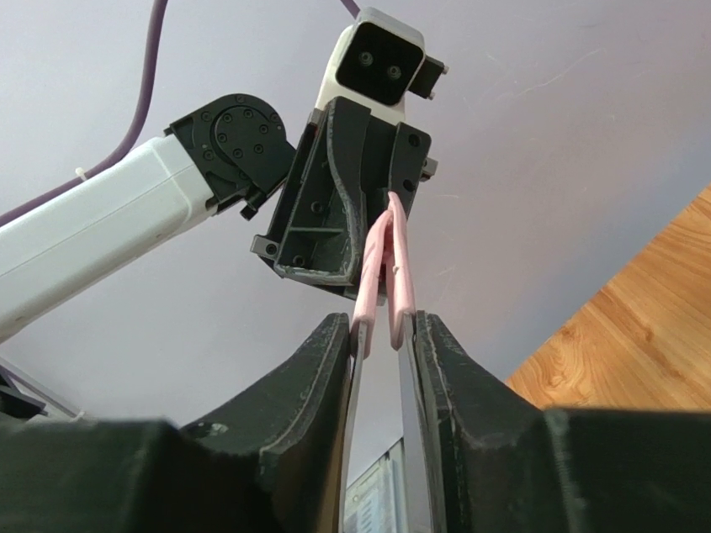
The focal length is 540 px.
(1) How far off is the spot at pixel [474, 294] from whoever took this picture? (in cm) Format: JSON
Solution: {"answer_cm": 63.3}
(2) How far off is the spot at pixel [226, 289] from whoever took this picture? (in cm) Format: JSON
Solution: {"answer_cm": 64.2}
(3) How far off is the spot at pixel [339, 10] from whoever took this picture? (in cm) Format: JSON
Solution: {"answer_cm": 55.1}
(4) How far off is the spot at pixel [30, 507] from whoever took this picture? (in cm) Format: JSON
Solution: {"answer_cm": 3.3}
